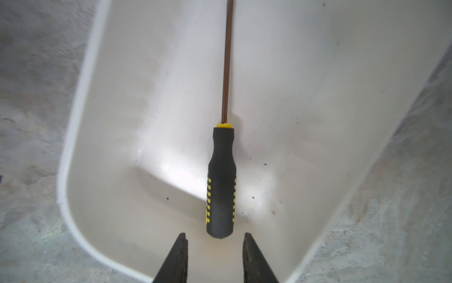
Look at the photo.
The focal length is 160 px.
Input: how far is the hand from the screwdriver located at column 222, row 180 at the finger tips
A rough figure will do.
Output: 4 centimetres
